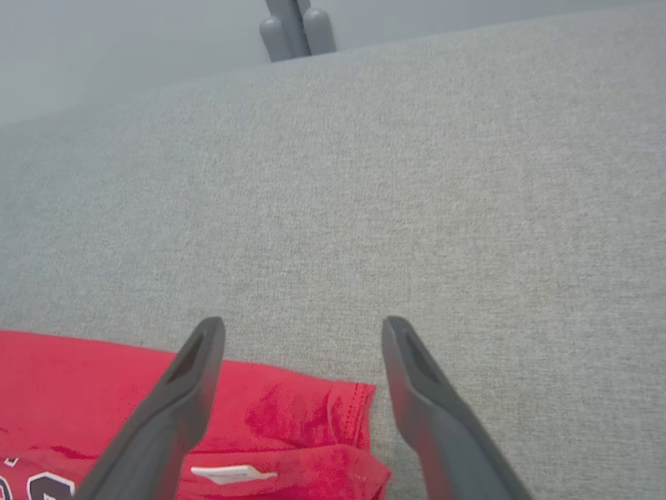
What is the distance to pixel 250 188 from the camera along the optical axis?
28.4cm

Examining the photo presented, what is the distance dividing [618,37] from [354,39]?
1.403 ft

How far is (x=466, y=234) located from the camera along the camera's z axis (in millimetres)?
232

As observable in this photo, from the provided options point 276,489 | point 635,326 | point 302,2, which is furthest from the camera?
point 302,2

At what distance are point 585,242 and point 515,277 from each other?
0.133ft

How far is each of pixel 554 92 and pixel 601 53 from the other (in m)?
0.05

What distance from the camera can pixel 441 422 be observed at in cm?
7.2

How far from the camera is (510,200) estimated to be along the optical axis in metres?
0.24

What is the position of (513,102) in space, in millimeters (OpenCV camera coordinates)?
(118, -96, 278)

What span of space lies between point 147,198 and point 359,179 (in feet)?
0.55

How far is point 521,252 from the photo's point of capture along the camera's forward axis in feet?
0.72

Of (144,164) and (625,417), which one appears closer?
(625,417)

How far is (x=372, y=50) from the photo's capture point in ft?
1.15

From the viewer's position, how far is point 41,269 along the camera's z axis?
289 mm

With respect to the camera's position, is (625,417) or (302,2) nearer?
(625,417)

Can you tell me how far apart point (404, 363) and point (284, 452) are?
114 mm

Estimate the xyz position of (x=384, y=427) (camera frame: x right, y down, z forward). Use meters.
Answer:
(0.026, 0.087, 0.188)

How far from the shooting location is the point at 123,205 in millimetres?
305

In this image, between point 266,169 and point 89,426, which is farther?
point 266,169

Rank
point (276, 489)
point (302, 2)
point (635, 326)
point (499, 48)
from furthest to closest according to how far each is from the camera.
point (302, 2) → point (499, 48) → point (635, 326) → point (276, 489)

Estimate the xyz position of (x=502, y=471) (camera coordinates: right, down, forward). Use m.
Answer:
(0.027, 0.035, 0.060)

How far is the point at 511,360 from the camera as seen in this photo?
193 mm

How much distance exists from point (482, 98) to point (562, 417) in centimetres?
20.7
